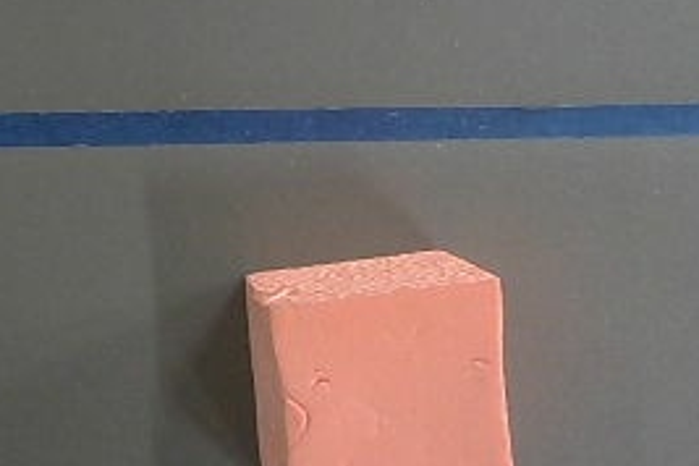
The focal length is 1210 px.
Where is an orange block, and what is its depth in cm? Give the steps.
Pixel: (378, 352)
Opposite edges: (256, 417), (503, 387)
Span in pixels = √((503 - 256)² + (417 - 387)²) = 249 px
Real span ≈ 6.1 cm
Distance from the camera = focal length · real span / span in pixels = 1210 · 6.1 / 249 = 29.6 cm
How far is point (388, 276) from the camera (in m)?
0.306
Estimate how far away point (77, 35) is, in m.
0.323
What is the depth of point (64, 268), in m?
0.323
